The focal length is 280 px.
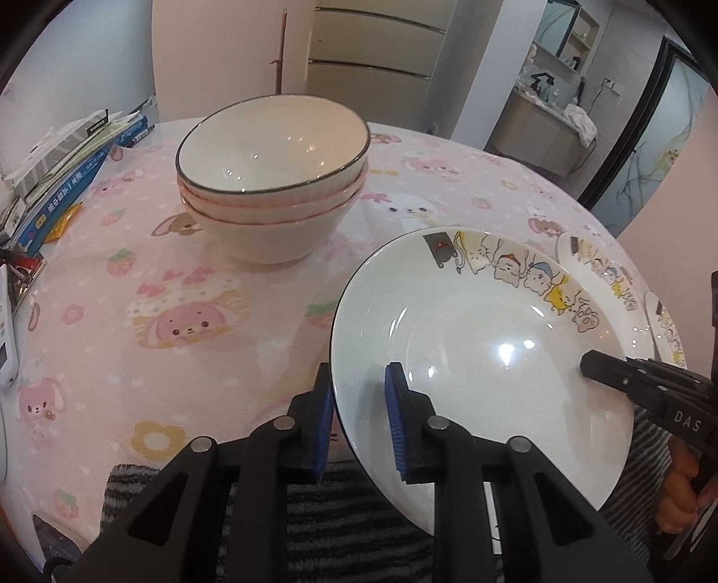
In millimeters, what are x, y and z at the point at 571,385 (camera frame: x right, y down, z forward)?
(151, 61, 144)

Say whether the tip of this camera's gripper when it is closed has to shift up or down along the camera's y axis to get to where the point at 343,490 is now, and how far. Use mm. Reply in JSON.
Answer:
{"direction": "down", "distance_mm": 51}

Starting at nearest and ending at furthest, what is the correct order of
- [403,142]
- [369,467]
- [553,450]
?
1. [369,467]
2. [553,450]
3. [403,142]

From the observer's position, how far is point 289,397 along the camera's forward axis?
14.2 cm

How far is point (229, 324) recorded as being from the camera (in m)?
0.16

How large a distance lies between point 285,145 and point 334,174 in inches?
3.16

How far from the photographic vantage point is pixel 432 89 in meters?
1.29

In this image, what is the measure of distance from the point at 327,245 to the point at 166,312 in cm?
12.8

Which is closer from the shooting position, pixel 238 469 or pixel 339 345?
pixel 238 469

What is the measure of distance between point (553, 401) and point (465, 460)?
131mm

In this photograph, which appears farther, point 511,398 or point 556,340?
point 556,340

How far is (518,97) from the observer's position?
101.0 cm

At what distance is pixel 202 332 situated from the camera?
0.15 meters

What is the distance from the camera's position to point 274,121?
0.16 m

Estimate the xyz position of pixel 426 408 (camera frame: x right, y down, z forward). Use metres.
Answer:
(0.024, 0.037, 0.086)

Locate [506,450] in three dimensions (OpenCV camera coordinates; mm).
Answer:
(45, 46, 65)

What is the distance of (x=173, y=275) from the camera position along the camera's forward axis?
0.17 meters

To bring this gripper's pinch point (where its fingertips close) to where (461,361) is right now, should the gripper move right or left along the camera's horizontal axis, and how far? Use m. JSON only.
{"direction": "right", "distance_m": 0.063}

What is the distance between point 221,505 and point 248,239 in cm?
12.2

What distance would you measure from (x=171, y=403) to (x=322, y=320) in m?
0.11

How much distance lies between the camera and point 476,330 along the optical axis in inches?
6.60

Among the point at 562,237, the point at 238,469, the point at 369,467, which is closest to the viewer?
the point at 238,469

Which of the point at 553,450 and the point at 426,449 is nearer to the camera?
the point at 426,449

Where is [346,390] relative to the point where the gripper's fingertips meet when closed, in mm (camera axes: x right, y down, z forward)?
(-5, 5, -17)

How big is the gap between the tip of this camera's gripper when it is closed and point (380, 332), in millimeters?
27

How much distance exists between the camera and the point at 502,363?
158 mm

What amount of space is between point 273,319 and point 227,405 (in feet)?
0.20
